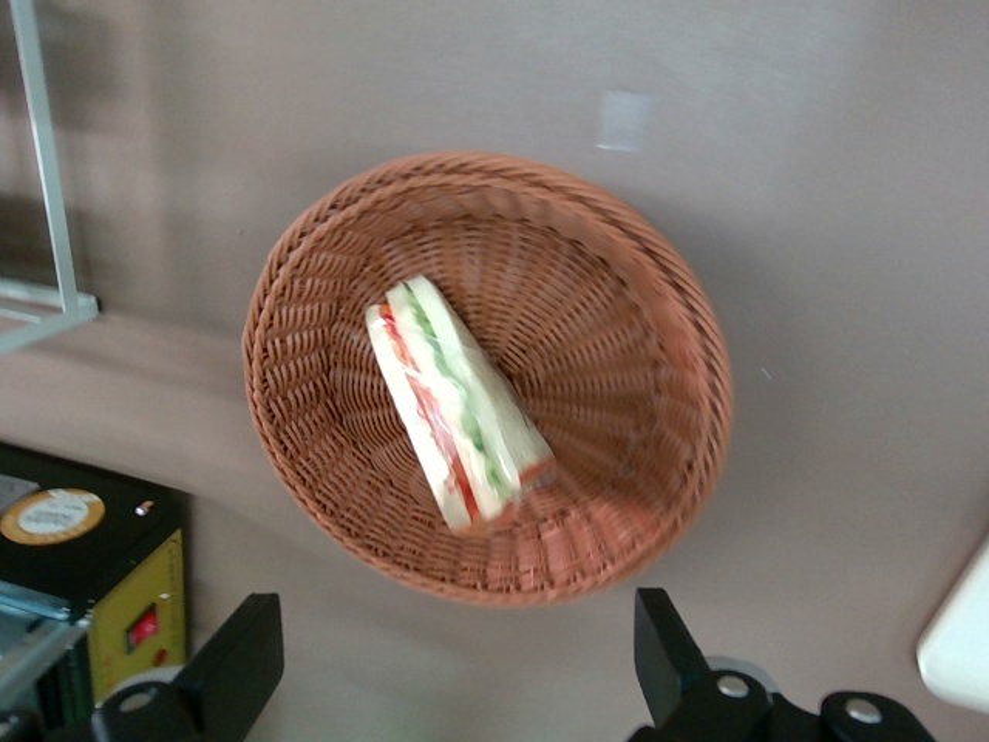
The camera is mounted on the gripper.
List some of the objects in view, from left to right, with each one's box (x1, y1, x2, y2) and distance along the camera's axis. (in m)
- white metal rack: [0, 0, 99, 352], 0.445 m
- brown wicker basket: [244, 153, 732, 606], 0.372 m
- wrapped sandwich: [366, 277, 553, 530], 0.306 m
- white plastic object: [596, 90, 651, 151], 0.336 m

